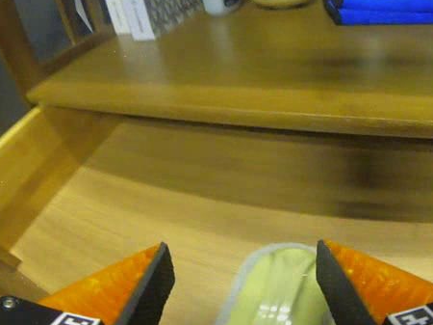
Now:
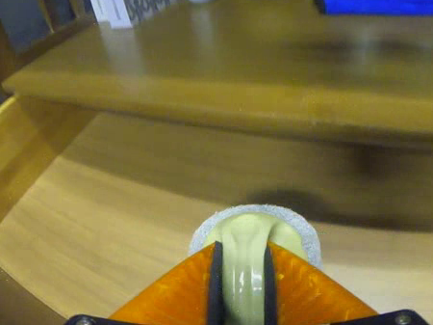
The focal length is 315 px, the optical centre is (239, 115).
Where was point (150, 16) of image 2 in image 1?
[171, 29]
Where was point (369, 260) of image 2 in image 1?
[394, 250]
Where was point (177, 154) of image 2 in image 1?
[203, 160]
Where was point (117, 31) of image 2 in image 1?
[140, 43]
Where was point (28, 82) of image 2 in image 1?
[53, 92]
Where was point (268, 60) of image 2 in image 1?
[294, 67]
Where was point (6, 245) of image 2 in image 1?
[31, 255]
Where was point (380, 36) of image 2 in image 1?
[390, 43]
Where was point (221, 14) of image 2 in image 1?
[239, 26]
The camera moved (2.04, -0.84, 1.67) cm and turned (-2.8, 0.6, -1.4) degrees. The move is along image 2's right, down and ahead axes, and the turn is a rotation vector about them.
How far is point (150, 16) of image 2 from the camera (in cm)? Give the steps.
In image 1: (171, 29)
Lens distortion: too large to triangulate
Depth ≈ 35.9 cm
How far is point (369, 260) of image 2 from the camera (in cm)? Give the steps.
In image 1: (394, 250)
Lens distortion: too large to triangulate
Depth ≈ 19.5 cm
